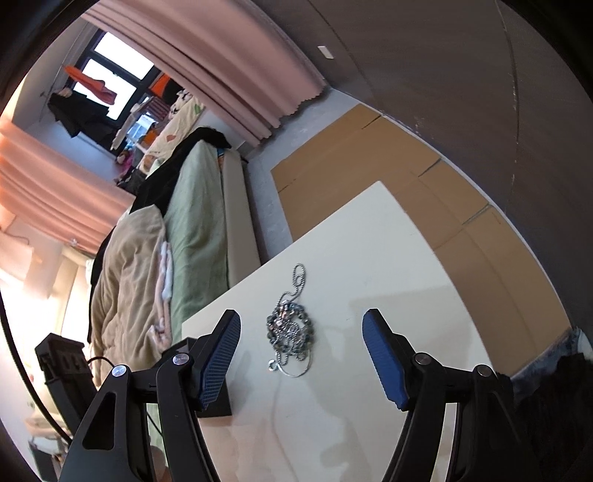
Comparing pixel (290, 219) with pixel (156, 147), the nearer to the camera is pixel (290, 219).
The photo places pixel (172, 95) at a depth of 118.1 cm.
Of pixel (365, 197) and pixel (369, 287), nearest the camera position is pixel (369, 287).
